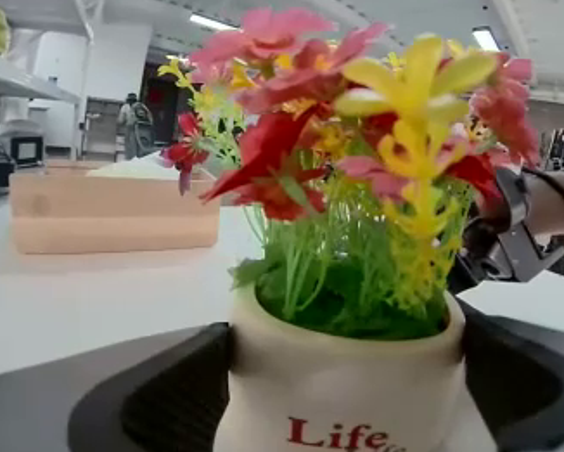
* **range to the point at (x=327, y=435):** 8.9 cm
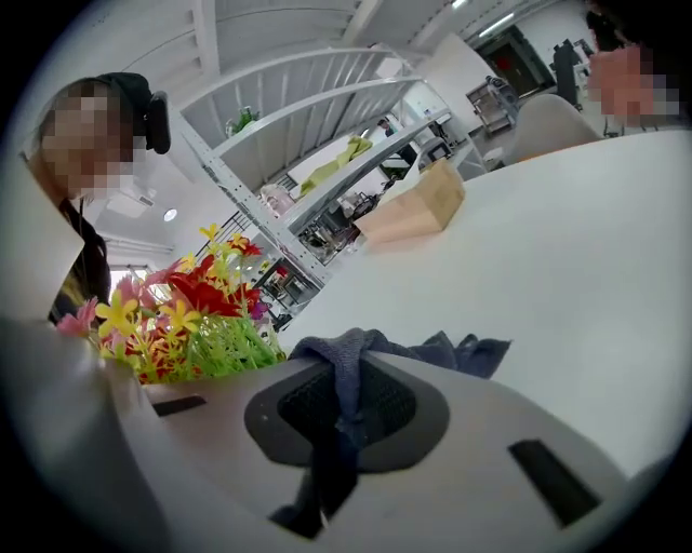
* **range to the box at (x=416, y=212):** 24.0 cm
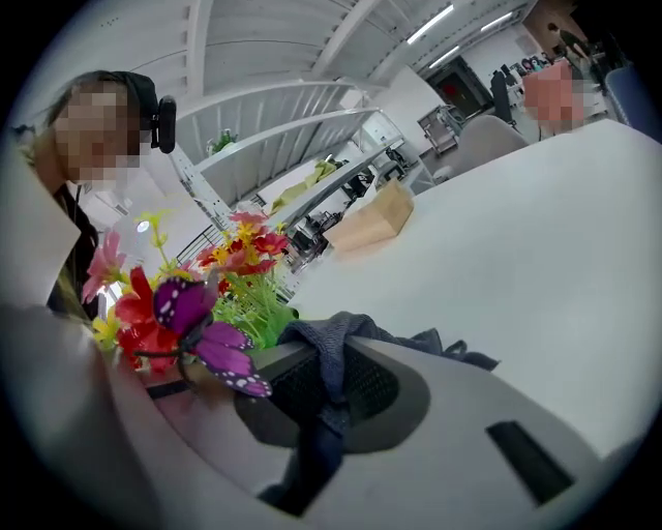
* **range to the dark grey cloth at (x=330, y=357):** 8.5 cm
